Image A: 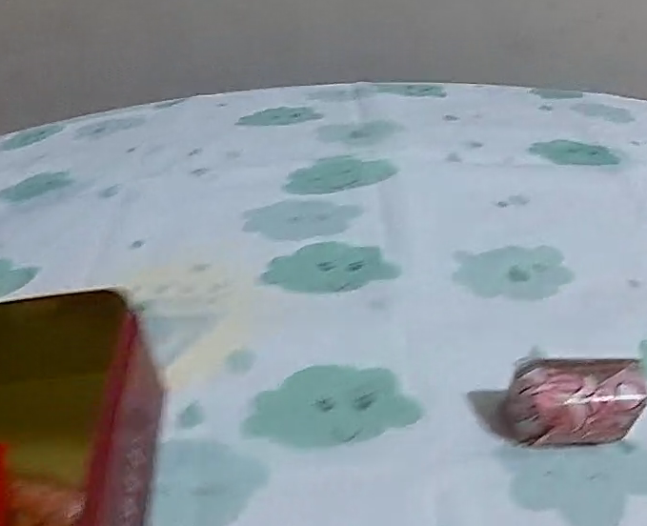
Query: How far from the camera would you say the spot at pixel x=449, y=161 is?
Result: Approx. 39.8cm
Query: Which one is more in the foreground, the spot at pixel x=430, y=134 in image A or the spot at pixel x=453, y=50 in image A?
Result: The spot at pixel x=430, y=134 in image A
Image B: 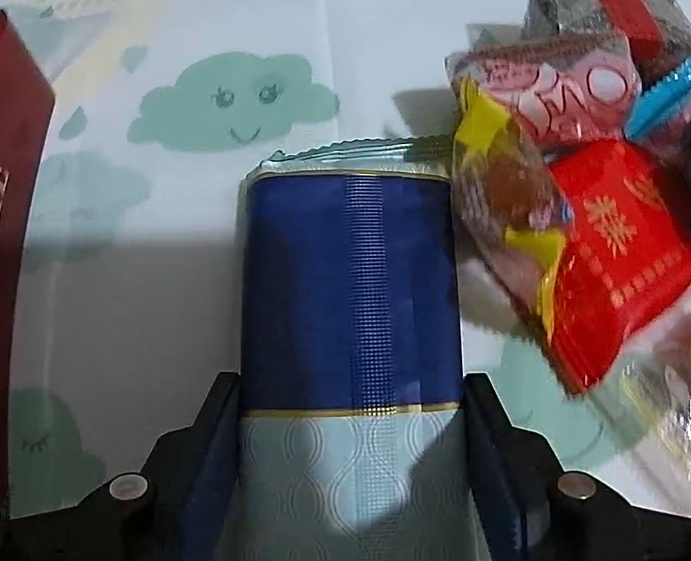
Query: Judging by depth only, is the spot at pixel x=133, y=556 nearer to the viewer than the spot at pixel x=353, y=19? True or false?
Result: True
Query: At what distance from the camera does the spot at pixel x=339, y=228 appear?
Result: Approx. 12.3cm
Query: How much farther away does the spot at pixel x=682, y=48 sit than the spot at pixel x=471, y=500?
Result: Approx. 3.1cm
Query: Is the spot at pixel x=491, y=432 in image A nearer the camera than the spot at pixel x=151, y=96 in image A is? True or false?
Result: True
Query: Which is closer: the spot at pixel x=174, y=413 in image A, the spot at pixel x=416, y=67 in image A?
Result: The spot at pixel x=174, y=413 in image A
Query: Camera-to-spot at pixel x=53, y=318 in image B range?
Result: Approx. 13.7cm
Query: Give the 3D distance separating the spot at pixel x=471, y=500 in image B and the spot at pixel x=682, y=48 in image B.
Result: Approx. 15.0cm
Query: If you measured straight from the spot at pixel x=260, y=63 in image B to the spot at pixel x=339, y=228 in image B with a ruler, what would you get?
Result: Approx. 8.3cm
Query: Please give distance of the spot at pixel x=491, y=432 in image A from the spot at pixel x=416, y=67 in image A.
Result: Approx. 105.6cm
